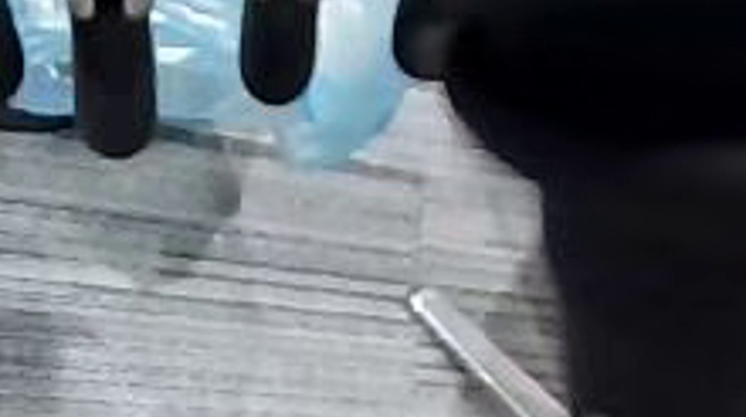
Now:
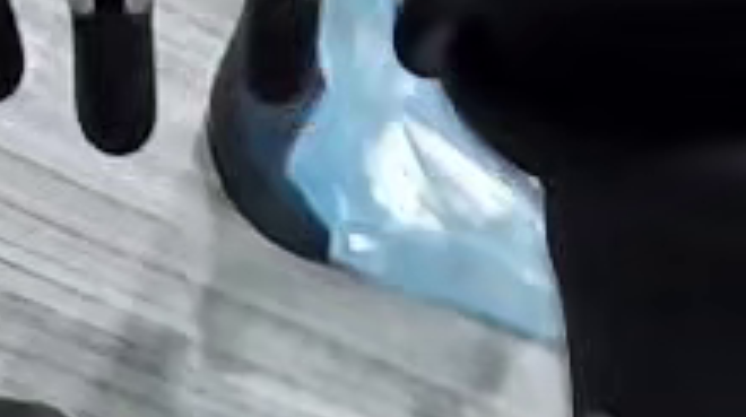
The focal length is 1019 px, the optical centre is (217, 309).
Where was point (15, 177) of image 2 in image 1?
out of view
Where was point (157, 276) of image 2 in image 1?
out of view
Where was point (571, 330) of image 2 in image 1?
on the gripper
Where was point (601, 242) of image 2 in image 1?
on the gripper
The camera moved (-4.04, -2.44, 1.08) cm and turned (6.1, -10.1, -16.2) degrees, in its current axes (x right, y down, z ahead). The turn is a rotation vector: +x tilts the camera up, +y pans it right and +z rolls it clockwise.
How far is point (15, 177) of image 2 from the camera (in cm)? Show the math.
Same point in image 1: out of view, so can't triangulate
Depth by eye ≈ 55.8 cm
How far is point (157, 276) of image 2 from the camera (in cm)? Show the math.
Same point in image 1: out of view, so can't triangulate
Depth by eye ≈ 57.6 cm
